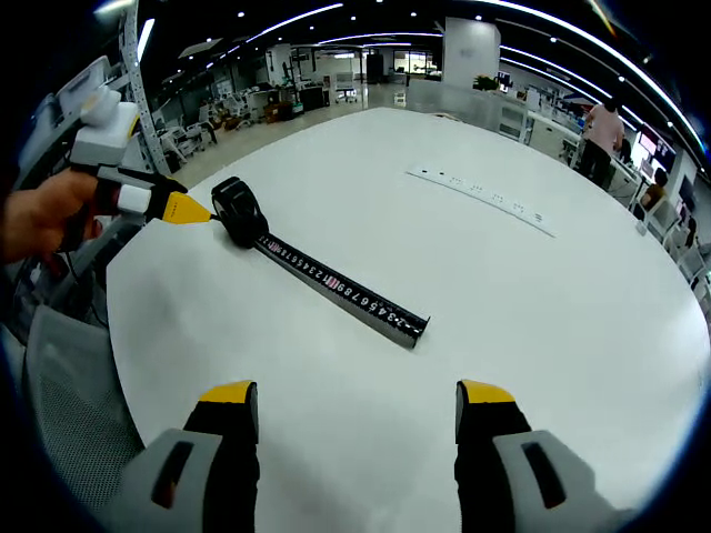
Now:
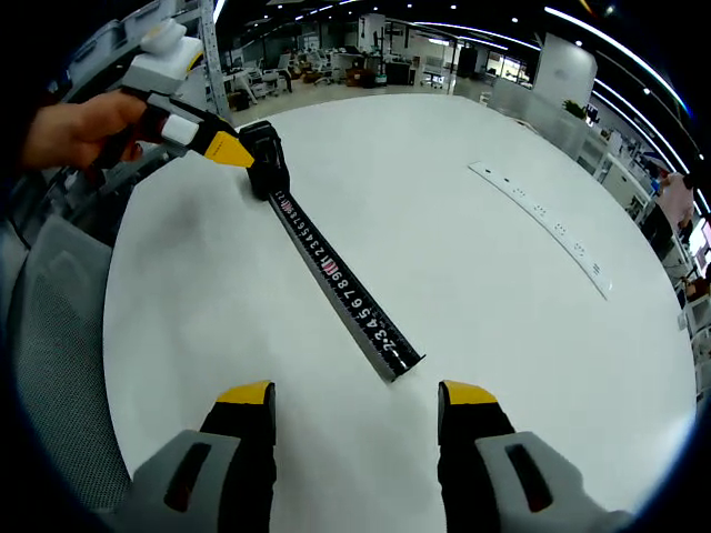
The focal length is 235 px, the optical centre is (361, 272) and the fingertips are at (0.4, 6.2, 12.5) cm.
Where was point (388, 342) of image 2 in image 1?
[399, 320]
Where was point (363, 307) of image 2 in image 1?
[371, 302]
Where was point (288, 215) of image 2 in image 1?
[279, 254]
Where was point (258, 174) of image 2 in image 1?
[236, 227]
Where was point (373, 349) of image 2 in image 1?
[391, 328]
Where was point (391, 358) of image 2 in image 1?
[407, 330]
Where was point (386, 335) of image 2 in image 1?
[395, 316]
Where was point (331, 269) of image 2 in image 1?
[334, 283]
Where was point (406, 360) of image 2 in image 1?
[417, 327]
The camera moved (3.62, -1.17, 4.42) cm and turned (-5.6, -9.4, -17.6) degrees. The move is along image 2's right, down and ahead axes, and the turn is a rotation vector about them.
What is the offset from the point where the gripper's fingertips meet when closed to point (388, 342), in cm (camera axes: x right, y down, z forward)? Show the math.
Match in image 1: (399, 320)
Lens distortion: small
With the camera's turn undone = (399, 320) rotated by (5.6, 9.4, 17.6) degrees = (425, 313)
Disparity in x = 425 − 388 = 37 px
Pixels from centre = 425 − 361 = 64 px
Depth = (focal length × move right − pixels from centre × move ahead) ÷ disparity = (235 × 3.62 − 64 × 4.42) ÷ 37 = (850.7 − 282.88) ÷ 37 = 567.82 ÷ 37 = 15.3 cm
Right of the camera = (x − centre x) × depth ÷ focal length = (388 − 361) × 15.3 ÷ 235 = 1.8 cm
Down from the camera = (y − centre y) × depth ÷ focal length = (342 − 272) × 15.3 ÷ 235 = 4.6 cm
From the fingertips = (right, down, depth) − fingertips = (1.8, 4.6, 15.3) − (0.4, 6.2, 12.5) = (1.4, -1.6, 2.8) cm
Between the fingers? no
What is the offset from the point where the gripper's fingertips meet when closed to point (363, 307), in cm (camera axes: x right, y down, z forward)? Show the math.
Match in image 1: (371, 302)
Lens distortion: small
With the camera's turn undone = (371, 302) rotated by (5.6, 9.4, 17.6) degrees = (403, 287)
Disparity in x = 403 − 363 = 40 px
Pixels from centre = 403 − 361 = 42 px
Depth = (focal length × move right − pixels from centre × move ahead) ÷ disparity = (235 × 3.62 − 42 × 4.42) ÷ 40 = (850.7 − 185.64) ÷ 40 = 665.06 ÷ 40 = 16.6 cm
Right of the camera = (x − centre x) × depth ÷ focal length = (363 − 361) × 16.6 ÷ 235 = 0.1 cm
Down from the camera = (y − centre y) × depth ÷ focal length = (307 − 272) × 16.6 ÷ 235 = 2.5 cm
From the fingertips = (right, down, depth) − fingertips = (0.1, 2.5, 16.6) − (0.4, 6.2, 12.5) = (-0.3, -3.7, 4.1) cm
Between the fingers? no
